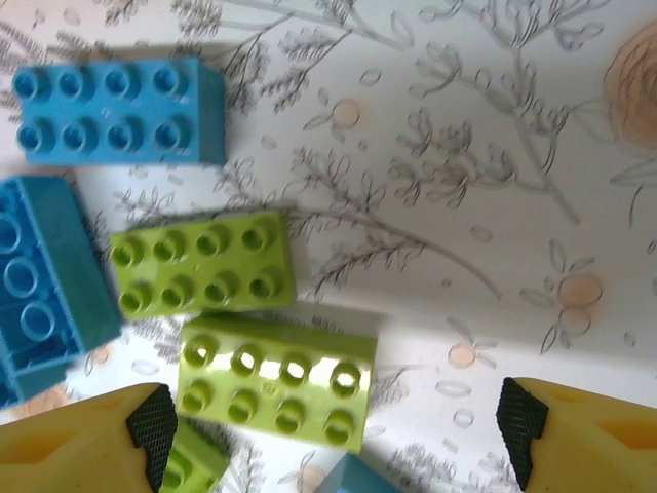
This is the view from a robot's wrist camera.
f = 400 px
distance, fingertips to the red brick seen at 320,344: Not visible.
